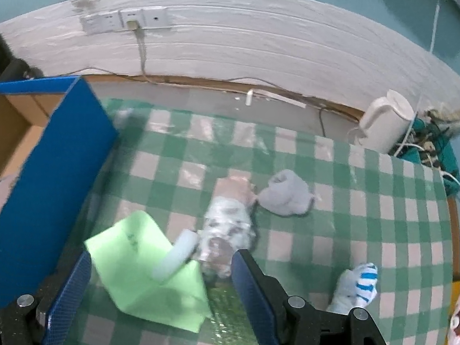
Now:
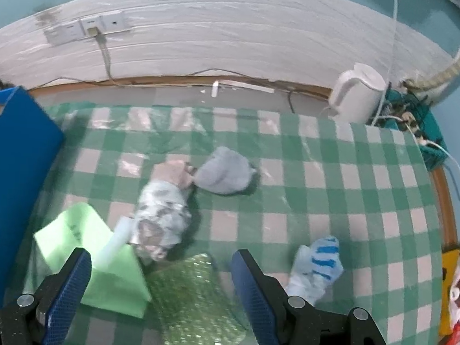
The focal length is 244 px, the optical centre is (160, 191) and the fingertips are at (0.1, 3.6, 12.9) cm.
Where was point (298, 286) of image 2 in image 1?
[342, 307]
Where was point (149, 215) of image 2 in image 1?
[220, 234]
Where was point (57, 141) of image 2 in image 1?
[109, 139]
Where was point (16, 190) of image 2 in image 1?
[66, 191]
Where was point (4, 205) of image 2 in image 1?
[53, 206]
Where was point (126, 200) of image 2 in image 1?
[186, 212]
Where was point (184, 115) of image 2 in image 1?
[248, 130]
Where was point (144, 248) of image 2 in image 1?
[212, 266]
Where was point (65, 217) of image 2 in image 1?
[123, 226]
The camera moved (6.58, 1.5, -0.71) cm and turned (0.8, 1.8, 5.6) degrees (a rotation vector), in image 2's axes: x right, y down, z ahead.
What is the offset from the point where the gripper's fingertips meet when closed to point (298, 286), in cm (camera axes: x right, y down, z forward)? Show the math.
Same point in image 1: (342, 307)
Lens distortion: too large to triangulate
Depth ≈ 19.1 cm
Right of the camera ≈ 13.1 cm
Down from the camera ≈ 9.1 cm
From the fingertips = (right, down, depth) - fingertips = (13.1, 9.1, 19.1) - (0.1, 3.6, 12.9) = (13.0, 5.5, 6.2) cm
If I closed now, would that point be between the fingertips? no
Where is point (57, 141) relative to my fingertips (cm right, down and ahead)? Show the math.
Same point in image 1: (109, 139)
Lens distortion: too large to triangulate
Depth ≈ 32.3 cm
Right of the camera ≈ -14.8 cm
Down from the camera ≈ -7.2 cm
From the fingertips = (right, down, depth) - fingertips = (-14.8, -7.2, 32.3) - (0.1, 3.6, 12.9) = (-14.9, -10.8, 19.4) cm
If I closed now, would that point be between the fingertips? no
